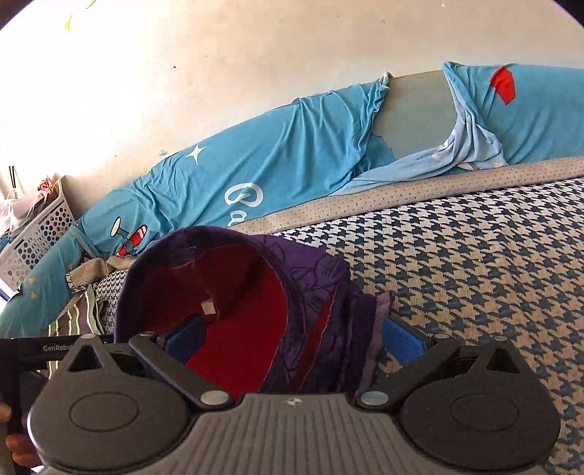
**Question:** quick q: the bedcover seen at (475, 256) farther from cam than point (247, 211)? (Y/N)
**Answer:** N

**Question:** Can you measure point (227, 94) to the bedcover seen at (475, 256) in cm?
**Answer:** 49.0 cm

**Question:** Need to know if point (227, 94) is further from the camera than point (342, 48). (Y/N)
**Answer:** Y

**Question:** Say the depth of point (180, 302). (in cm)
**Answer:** 16.1 cm

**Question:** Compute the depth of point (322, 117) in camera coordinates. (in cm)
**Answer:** 37.2 cm

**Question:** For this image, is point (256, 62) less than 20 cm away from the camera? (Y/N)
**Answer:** N

